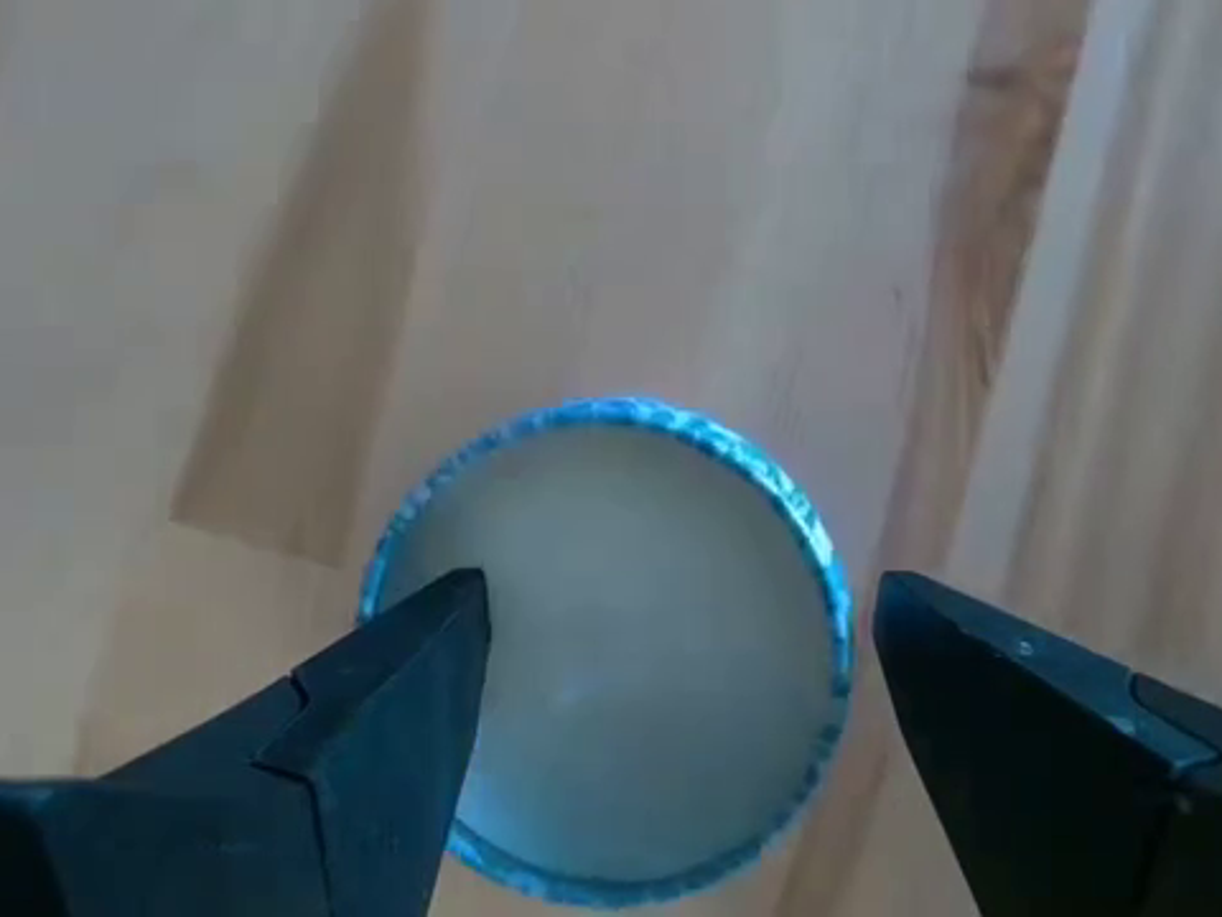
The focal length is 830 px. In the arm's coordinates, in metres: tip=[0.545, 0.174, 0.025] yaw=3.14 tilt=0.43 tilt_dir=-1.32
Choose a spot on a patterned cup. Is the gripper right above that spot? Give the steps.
Patterned cup: at (609, 648)
Going straight down, the gripper lands at: (701, 600)
Gap right in the picture: about -0.012 m
Gap up in the picture: about -0.006 m
Picture right, in the arm's axes = (cos(yaw), sin(yaw)) = (cos(3.14), sin(3.14)) = (-1.000, 0.002)
Picture up, in the arm's axes = (-sin(yaw), cos(yaw)) = (-0.002, -1.000)
Move = gap right * picture right + gap up * picture up = -0.012 * (-1.000, 0.002) + (-0.006) * (-0.002, -1.000) = (0.012, 0.006) m
Goal = tip + move = (0.545, 0.174) + (0.012, 0.006) = (0.557, 0.180) m
Distance to move = sqrt(0.012^2 + 0.006^2) = 0.013 m
Lined up (within 0.02 m)? 0.013 < 0.02, so yes
